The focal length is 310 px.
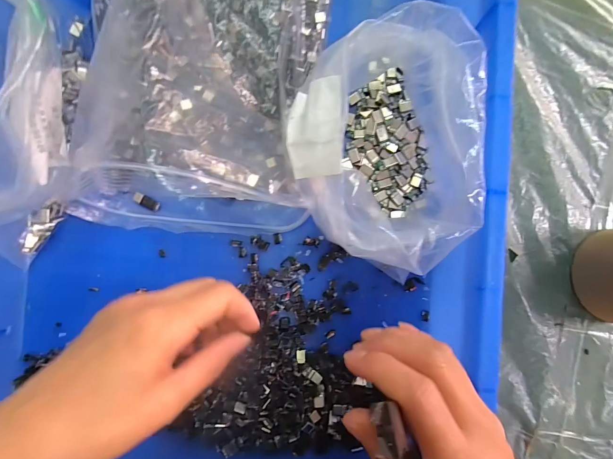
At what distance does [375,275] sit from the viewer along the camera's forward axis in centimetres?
25.9

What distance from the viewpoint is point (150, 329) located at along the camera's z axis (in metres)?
0.152

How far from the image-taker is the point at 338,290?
0.258m

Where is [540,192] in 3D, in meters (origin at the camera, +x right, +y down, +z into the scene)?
(0.207, -0.033, 0.268)

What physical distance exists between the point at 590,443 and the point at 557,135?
10.54 inches

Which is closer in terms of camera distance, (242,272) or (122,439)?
(122,439)

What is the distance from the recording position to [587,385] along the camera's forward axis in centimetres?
25.5

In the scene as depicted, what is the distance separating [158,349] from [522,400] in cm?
28.7

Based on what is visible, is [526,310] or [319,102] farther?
[526,310]

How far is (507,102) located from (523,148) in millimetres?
94

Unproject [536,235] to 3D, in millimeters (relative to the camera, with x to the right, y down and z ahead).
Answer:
(203, 6, 268)

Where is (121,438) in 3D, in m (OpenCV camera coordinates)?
(-0.084, 0.095, 0.144)

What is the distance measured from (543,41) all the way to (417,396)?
13.00 inches

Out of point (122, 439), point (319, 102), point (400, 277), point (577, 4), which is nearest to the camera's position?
point (122, 439)

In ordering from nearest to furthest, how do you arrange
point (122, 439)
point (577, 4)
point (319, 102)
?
point (122, 439) → point (319, 102) → point (577, 4)

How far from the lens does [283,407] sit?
23.5cm

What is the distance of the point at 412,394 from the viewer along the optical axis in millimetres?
136

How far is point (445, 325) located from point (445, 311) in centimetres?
1.1

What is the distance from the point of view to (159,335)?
0.501 feet

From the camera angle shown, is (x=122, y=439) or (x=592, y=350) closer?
(x=122, y=439)

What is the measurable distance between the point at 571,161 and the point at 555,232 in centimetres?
6.6

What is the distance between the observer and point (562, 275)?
0.264 metres

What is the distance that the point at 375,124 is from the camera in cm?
25.5
